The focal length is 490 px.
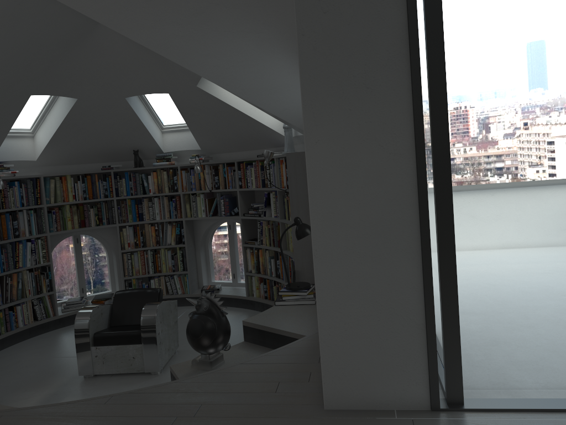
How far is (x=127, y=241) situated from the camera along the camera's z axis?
23.0ft

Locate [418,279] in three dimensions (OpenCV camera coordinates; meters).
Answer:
(0.65, 0.39, 2.36)

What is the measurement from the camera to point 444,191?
2331mm

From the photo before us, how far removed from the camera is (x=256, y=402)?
2614 mm

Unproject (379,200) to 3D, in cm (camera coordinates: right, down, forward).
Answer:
(46, 1, 236)

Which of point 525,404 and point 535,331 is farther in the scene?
point 535,331

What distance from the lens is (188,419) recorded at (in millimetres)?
2488

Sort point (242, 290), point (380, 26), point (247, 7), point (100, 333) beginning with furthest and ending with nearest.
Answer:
point (242, 290)
point (100, 333)
point (247, 7)
point (380, 26)

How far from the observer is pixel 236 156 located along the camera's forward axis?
23.0 feet

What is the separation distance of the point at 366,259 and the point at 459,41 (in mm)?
17240

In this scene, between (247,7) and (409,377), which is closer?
(409,377)

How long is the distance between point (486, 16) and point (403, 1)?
1688cm

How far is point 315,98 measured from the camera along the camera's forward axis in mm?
2367

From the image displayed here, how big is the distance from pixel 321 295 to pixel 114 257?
5.62m

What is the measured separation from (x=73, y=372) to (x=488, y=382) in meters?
4.08

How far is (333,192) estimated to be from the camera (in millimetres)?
2389

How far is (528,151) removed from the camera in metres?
16.6

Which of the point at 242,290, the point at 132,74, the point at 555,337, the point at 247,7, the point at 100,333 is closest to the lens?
the point at 247,7

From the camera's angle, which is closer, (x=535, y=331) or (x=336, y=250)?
(x=336, y=250)

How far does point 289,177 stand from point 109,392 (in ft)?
8.60

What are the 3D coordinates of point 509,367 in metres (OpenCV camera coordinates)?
(1.30, 0.97, 2.80)

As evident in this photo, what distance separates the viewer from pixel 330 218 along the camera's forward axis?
240cm

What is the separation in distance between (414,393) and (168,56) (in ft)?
8.56
